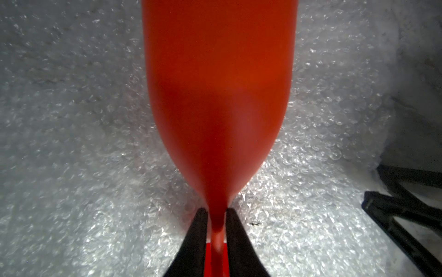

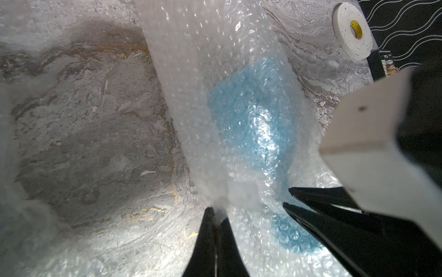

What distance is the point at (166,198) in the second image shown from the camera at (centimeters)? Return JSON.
{"value_cm": 16.4}
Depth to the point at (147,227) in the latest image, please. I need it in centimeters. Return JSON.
{"value_cm": 15.4}
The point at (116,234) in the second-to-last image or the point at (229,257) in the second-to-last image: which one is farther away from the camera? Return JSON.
{"value": "point at (116,234) in the second-to-last image"}
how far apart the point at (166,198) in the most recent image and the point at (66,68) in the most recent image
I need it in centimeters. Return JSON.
{"value_cm": 15.3}
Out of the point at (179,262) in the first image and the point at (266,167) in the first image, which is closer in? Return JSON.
{"value": "point at (179,262) in the first image"}
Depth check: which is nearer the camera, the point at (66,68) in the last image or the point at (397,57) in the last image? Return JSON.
{"value": "point at (66,68) in the last image"}
